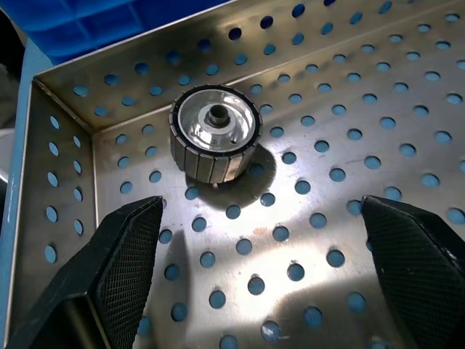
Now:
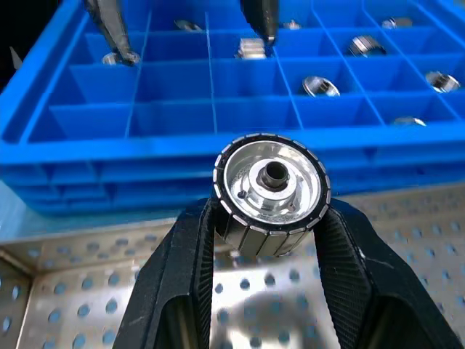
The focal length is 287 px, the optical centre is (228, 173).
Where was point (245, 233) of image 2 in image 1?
on the gripper
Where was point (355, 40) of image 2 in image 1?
out of view
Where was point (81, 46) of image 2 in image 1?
out of view
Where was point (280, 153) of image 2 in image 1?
moved
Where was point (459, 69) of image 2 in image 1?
out of view
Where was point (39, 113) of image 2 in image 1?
out of view
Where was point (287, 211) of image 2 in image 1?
moved
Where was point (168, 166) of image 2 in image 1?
out of view
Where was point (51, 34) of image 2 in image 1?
out of view
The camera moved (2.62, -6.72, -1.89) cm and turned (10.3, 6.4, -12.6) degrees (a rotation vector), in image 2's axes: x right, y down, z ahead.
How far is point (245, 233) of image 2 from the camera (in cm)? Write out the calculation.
Same point in image 1: it moves with the camera, so can't triangulate
Depth by eye ≈ 7.8 cm
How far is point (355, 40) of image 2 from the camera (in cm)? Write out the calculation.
Same point in image 1: out of view, so can't triangulate
Depth by eye ≈ 25.5 cm
